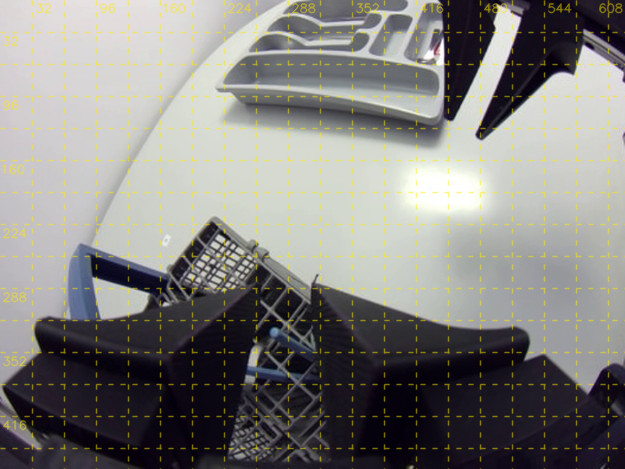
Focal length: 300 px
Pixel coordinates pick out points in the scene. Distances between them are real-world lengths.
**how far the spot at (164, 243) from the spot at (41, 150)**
35.5cm.

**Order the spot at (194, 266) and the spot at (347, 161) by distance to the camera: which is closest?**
The spot at (194, 266).

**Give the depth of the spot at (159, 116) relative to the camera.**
61.2cm.

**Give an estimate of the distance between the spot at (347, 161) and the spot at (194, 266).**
21.8cm.

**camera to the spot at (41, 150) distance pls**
38.0cm.

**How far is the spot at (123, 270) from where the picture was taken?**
18.8cm.

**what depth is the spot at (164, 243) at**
41.7cm.

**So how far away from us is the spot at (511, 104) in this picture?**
11.5cm.

